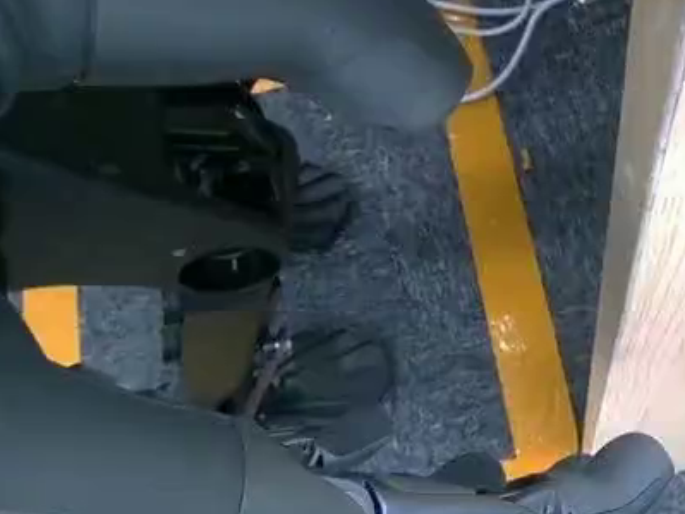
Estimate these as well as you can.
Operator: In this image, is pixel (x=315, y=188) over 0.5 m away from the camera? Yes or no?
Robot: Yes.
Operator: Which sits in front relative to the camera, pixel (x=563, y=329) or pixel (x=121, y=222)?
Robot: Pixel (x=121, y=222).
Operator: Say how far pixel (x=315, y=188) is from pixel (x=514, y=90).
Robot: 0.224 m.
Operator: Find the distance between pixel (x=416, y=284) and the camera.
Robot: 0.705 m.
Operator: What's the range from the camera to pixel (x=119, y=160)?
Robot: 0.295 m.
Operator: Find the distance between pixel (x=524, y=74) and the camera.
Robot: 0.741 m.
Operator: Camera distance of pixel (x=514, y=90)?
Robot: 0.739 m.
